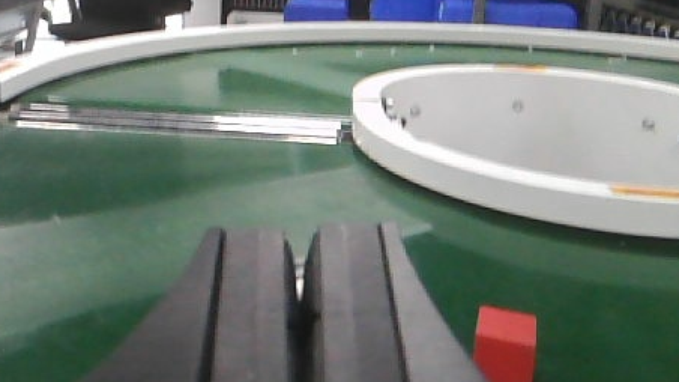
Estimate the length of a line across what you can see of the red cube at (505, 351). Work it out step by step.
Physical span ≈ 3.4 cm
Edge pixels: (474, 348), (535, 355)
Span in the image = √((535 − 474)² + (355 − 348)²) = 61 px
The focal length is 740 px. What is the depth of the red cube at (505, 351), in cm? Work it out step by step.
Distance = focal length × physical span ÷ span in the image = 740 × 3.4 ÷ 61 = 41.2 cm
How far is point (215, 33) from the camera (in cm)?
155.6
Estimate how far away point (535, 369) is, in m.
0.47
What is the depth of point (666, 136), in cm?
111.5
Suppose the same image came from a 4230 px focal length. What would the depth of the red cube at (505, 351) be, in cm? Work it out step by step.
Distance = focal length × physical span ÷ span in the image = 4230 × 3.4 ÷ 61 = 235.8 cm
